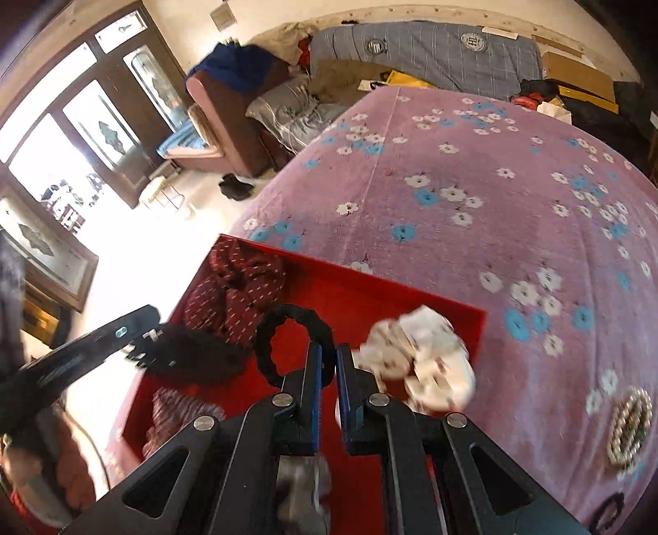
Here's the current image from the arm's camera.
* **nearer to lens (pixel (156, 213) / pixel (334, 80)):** pixel (334, 80)
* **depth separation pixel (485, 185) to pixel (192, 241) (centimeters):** 138.8
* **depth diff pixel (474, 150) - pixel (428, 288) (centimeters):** 6.1
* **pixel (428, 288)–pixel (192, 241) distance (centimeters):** 177.9
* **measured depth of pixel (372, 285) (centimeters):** 17.3
